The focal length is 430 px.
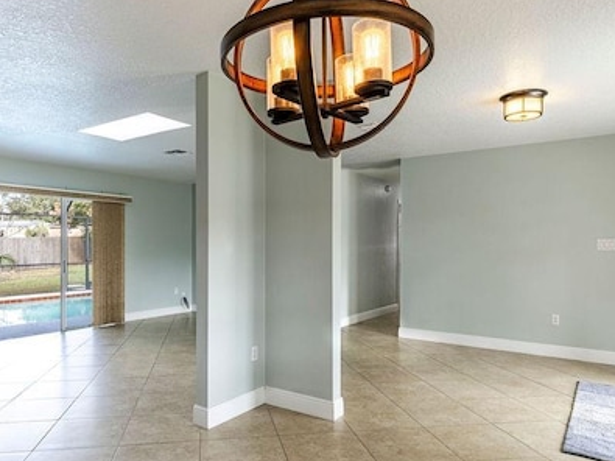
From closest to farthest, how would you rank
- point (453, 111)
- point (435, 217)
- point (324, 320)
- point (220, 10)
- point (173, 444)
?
point (220, 10)
point (173, 444)
point (324, 320)
point (453, 111)
point (435, 217)

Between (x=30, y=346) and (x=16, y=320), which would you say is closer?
(x=30, y=346)

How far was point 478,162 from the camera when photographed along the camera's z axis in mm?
5813

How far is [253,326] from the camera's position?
11.2ft

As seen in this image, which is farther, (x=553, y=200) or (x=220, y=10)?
(x=553, y=200)

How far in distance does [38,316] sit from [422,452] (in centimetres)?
801

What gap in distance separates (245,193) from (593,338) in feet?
14.4

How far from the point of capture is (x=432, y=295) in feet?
19.8

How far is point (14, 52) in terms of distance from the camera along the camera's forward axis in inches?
103

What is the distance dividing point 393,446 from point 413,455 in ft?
0.52

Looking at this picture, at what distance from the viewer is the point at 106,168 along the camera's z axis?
6728 mm

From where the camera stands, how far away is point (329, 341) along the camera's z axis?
10.7 ft

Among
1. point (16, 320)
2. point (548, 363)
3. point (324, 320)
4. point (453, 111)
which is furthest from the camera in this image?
point (16, 320)

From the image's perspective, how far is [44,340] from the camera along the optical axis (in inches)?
223

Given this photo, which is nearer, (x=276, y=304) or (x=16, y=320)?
(x=276, y=304)

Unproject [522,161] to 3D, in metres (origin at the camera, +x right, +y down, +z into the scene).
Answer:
(2.60, -0.83, 5.57)

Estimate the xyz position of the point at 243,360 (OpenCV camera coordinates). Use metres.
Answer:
(-0.51, 1.03, 3.31)

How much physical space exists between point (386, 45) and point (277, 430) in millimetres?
2658

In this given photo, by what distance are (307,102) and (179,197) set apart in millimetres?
7737

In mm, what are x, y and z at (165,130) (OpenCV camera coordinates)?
(-1534, -1066, 4567)

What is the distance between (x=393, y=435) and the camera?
9.89 feet

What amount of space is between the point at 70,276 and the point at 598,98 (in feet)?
23.0

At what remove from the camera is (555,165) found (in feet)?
17.7
